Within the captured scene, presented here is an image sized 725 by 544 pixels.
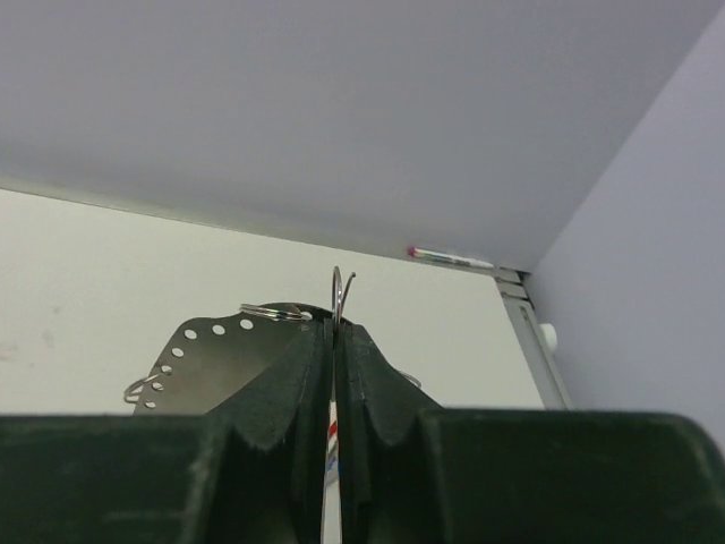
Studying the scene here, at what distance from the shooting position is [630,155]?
57.4 centimetres

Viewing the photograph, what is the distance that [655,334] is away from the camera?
1.632ft

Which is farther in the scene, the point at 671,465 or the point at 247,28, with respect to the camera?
the point at 247,28

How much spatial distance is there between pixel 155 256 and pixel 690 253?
53.3 centimetres

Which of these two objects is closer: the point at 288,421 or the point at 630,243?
the point at 288,421

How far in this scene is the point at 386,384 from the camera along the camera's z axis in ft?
0.320

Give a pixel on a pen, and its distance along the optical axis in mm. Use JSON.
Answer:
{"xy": [450, 258], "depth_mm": 677}

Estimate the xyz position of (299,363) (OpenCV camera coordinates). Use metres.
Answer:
(-0.014, 0.020, 0.110)

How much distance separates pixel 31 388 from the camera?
1.217 ft

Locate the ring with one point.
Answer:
(274, 312)

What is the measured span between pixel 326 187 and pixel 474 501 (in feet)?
1.896

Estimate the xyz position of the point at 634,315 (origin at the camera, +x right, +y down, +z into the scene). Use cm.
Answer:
(28.6, 4.6, 52.6)

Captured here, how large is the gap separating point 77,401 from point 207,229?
24.9cm

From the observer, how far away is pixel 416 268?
2.068 ft

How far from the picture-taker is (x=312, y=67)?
49.1 centimetres

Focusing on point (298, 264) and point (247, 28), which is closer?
point (247, 28)

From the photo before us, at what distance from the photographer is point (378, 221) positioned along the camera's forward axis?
0.639 meters

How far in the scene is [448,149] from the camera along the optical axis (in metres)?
0.571

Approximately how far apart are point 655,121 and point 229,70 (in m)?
0.459
